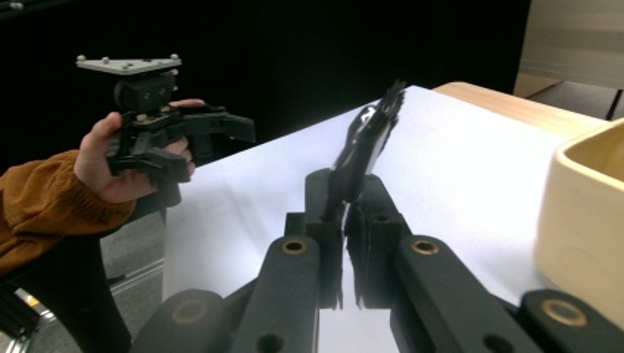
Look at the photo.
From the viewpoint of this photo, the utensil at 368,136 is 7.9 centimetres away.
From the viewpoint of this photo, the cup at 587,214 is 18.7 centimetres away.
From the viewpoint of this photo, the spot at pixel 483,277 is 26.2 centimetres away.
From the viewpoint of this photo, the spot at pixel 274,278 is 6.2 centimetres away.
From the viewpoint of this photo, the spot at pixel 562,100 is 167.0 centimetres away.
